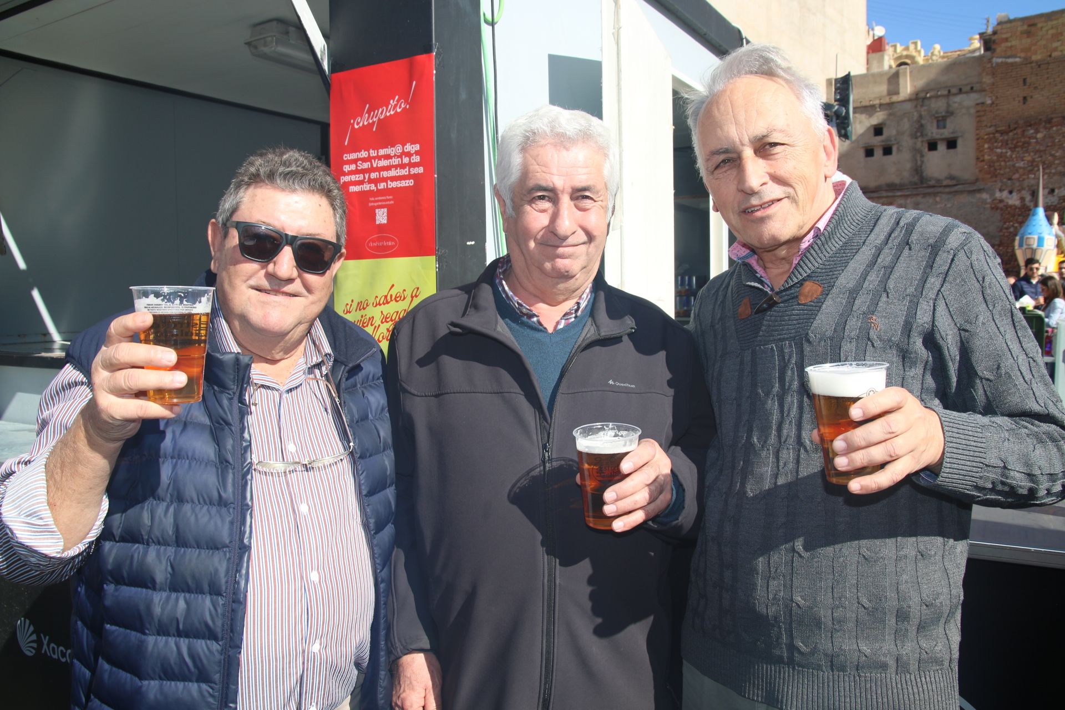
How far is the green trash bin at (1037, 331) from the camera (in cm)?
559.0
